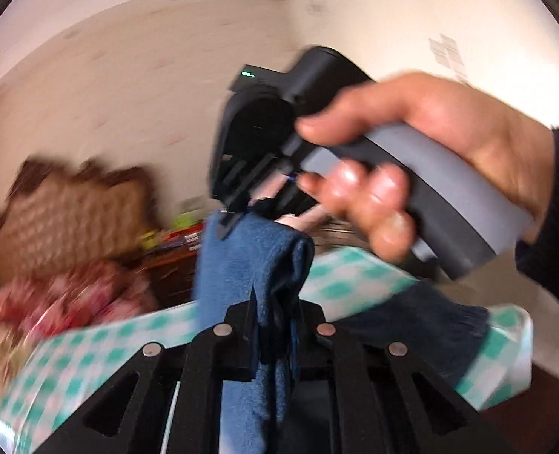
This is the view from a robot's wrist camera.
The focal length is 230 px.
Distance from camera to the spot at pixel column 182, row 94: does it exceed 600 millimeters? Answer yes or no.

Yes

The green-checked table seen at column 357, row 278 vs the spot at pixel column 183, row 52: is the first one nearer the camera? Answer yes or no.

Yes

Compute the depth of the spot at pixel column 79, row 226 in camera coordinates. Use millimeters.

It's about 1108 millimeters away.

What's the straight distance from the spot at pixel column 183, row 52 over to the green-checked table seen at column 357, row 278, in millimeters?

They're about 1888 millimeters apart.

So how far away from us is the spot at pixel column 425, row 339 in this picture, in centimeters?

I'd estimate 27.3 centimeters.

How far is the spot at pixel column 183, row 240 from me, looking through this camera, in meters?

I'd estimate 1.240 meters.

